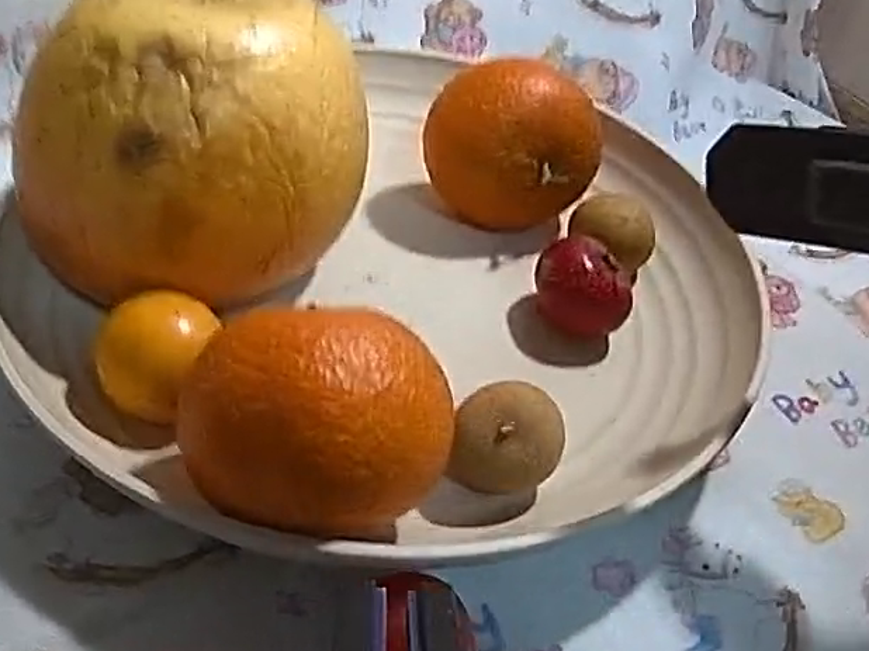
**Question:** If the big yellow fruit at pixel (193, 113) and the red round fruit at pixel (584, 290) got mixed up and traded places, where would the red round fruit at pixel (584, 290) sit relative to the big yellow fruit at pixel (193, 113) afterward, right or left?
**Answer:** left

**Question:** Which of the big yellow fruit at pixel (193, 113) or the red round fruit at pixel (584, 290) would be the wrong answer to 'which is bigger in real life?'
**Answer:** the red round fruit

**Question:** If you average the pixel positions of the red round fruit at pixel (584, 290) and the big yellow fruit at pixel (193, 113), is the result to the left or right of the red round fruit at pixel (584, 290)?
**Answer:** left

